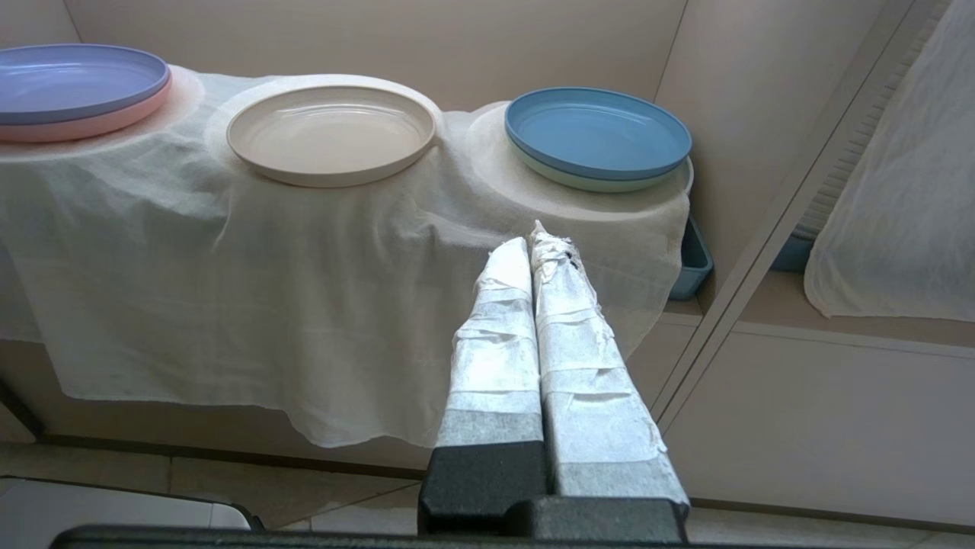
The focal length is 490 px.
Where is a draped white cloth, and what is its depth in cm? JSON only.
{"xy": [228, 306], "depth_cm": 46.3}
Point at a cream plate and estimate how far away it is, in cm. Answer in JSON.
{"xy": [332, 132], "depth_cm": 50.0}
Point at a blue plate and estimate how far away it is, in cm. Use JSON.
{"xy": [597, 136], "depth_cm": 53.3}
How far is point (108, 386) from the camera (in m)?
0.500
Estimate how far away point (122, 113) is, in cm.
45.2
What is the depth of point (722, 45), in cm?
48.1
